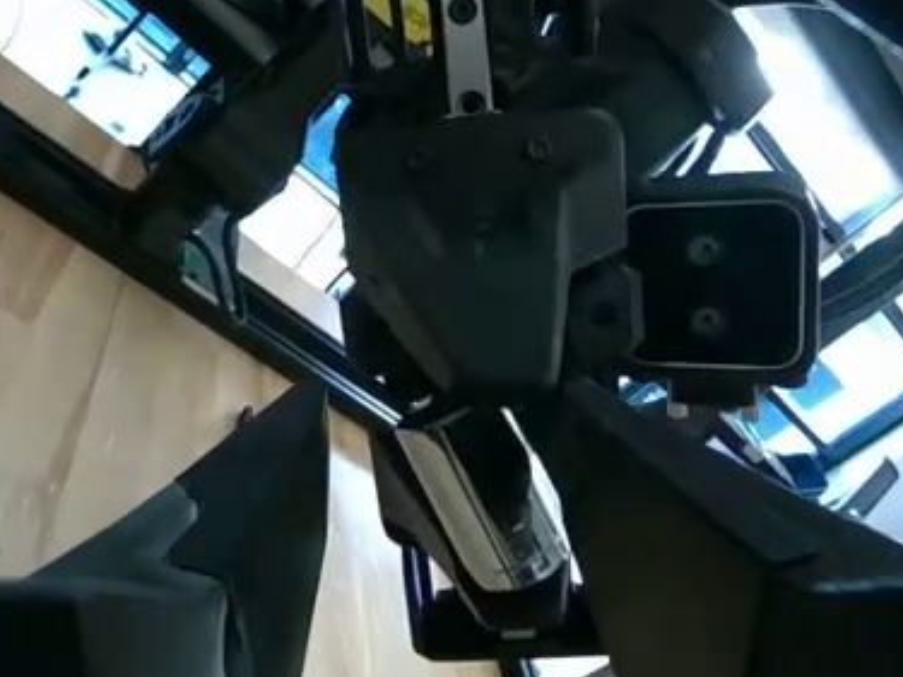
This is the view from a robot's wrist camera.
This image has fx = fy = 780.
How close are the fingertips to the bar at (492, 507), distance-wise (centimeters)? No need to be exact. Estimated at 2 cm.
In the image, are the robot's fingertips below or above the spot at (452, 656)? The robot's fingertips appear above the spot at (452, 656) in the image.
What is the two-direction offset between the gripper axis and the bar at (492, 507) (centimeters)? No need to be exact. Go 1 cm to the right and 2 cm down.
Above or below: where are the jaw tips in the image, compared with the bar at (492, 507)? The jaw tips appear above the bar at (492, 507) in the image.
